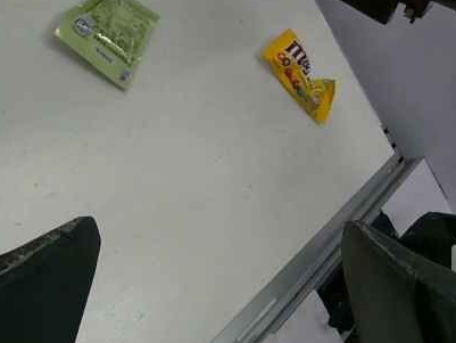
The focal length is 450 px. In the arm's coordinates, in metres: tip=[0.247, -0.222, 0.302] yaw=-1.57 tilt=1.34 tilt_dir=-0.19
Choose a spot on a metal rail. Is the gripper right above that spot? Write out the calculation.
Metal rail: at (278, 304)
Spot straight below the gripper: (12, 304)
Offset right in the picture ≈ 0.290 m
Offset up in the picture ≈ 0.022 m
Picture right, in the arm's axes = (cos(yaw), sin(yaw)) = (cos(-1.57), sin(-1.57)) = (0.001, -1.000)
Picture up, in the arm's axes = (-sin(yaw), cos(yaw)) = (1.000, 0.001)
Move = offset right × picture right + offset up × picture up = 0.290 × (0.001, -1.000) + 0.022 × (1.000, 0.001) = (0.022, -0.290) m
Goal = tip + move = (0.247, -0.222) + (0.022, -0.290) = (0.269, -0.512) m
Distance to move = √(0.022² + (-0.290)²) = 0.291 m
Lined up (within 0.02 m)? 0.291 ≥ 0.02, so no
